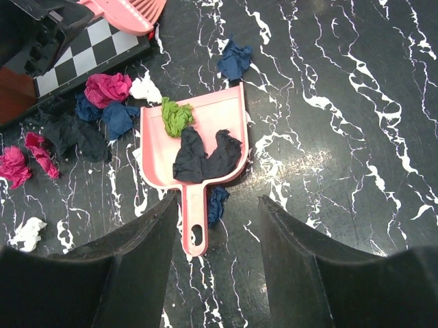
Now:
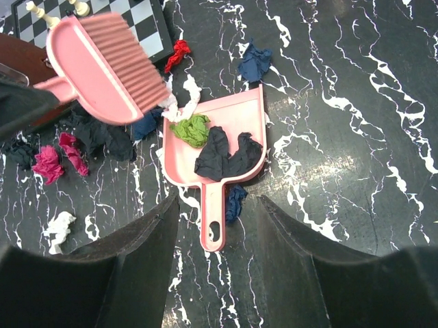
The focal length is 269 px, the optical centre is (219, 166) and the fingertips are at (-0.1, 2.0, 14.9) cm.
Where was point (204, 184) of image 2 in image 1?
[185, 186]
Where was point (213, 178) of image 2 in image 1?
[194, 180]
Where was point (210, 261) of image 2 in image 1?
[192, 265]
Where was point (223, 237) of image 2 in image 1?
[206, 240]
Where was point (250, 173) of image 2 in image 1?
[233, 174]
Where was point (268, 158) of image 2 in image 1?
[250, 158]
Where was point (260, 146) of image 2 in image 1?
[239, 143]
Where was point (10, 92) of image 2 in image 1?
out of view
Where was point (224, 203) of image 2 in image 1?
[206, 206]
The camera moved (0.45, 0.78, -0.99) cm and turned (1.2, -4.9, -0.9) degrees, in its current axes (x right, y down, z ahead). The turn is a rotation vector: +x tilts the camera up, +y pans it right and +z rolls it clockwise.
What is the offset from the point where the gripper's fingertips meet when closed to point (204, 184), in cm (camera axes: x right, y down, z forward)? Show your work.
Match in image 1: (185, 186)
Lens distortion: small
With the camera's turn undone = (185, 186) rotated by (-1.2, 4.9, 0.9) degrees = (208, 191)
Shift in y = 191 − 184 = 7 px, too small to triangulate
Estimated depth ≈ 32.5 cm
Right of the camera = (x − centre x) × depth ÷ focal length = (204 − 219) × 32.5 ÷ 269 = -1.8 cm
Down from the camera = (y − centre y) × depth ÷ focal length = (184 − 166) × 32.5 ÷ 269 = 2.2 cm
From the fingertips = (right, down, depth) − fingertips = (-1.8, 2.2, 32.5) − (-0.1, 2.0, 14.9) = (-1.7, 0.2, 17.6) cm
Between the fingers? no
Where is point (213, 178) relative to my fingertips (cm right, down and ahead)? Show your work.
Match in image 1: (194, 180)
Lens distortion: small
With the camera's turn undone = (194, 180) rotated by (-1.2, 4.9, 0.9) degrees = (217, 185)
Shift in y = 185 − 178 = 7 px, too small to triangulate
Estimated depth ≈ 34.2 cm
Right of the camera = (x − centre x) × depth ÷ focal length = (213 − 219) × 34.2 ÷ 269 = -0.8 cm
Down from the camera = (y − centre y) × depth ÷ focal length = (178 − 166) × 34.2 ÷ 269 = 1.5 cm
From the fingertips = (right, down, depth) − fingertips = (-0.8, 1.5, 34.2) − (-0.1, 2.0, 14.9) = (-0.7, -0.5, 19.3) cm
Between the fingers? no
